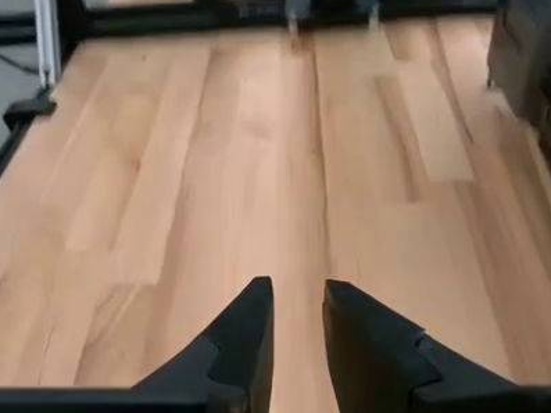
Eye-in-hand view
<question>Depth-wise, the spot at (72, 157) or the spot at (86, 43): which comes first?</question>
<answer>The spot at (72, 157).</answer>
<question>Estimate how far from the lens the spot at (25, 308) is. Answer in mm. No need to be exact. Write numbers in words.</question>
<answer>Three hundred forty-two millimetres.</answer>
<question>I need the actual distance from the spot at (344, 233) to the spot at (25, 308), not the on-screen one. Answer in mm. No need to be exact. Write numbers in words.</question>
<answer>Two hundred sixty-one millimetres.</answer>
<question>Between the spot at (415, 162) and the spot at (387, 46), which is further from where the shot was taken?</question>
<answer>The spot at (387, 46).</answer>
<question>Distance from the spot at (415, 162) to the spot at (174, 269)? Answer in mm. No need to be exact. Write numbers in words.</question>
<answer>Two hundred forty-two millimetres.</answer>
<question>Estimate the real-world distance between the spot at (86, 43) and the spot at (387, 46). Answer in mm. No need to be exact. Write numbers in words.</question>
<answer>Four hundred nine millimetres.</answer>
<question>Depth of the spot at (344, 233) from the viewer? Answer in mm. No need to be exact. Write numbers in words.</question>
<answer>Three hundred seventy-eight millimetres.</answer>
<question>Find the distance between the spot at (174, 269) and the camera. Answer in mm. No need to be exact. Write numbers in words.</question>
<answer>Three hundred sixty-one millimetres.</answer>
